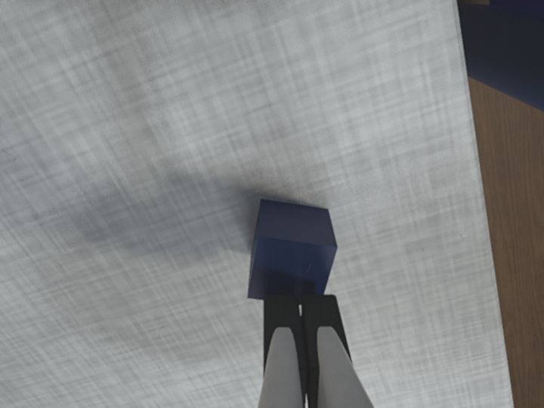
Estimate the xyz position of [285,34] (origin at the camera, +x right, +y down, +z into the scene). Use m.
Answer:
(0.004, -0.050, 0.122)

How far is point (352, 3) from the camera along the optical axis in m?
0.118

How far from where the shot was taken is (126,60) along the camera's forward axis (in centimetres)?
12.6

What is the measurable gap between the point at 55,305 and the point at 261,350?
8.9 centimetres

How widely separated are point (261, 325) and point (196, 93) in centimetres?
10.0

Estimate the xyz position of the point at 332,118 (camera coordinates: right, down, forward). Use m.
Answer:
(0.020, -0.028, 0.134)

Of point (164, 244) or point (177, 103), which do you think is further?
point (164, 244)

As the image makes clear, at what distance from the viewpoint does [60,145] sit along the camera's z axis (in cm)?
13.9

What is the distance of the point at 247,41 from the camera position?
12.3 centimetres

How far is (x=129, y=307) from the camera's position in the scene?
17.2cm

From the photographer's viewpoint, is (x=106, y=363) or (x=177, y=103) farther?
(x=106, y=363)

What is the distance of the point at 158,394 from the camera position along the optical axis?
0.197m

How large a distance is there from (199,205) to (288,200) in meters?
0.032

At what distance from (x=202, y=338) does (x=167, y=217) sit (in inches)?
2.41

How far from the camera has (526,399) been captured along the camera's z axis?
113.7cm

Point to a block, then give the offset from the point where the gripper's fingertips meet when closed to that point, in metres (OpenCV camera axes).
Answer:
(291, 250), offset (-0.003, -0.023, -0.007)

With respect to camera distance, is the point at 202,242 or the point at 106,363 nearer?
the point at 202,242

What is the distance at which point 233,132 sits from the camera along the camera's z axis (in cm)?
13.6
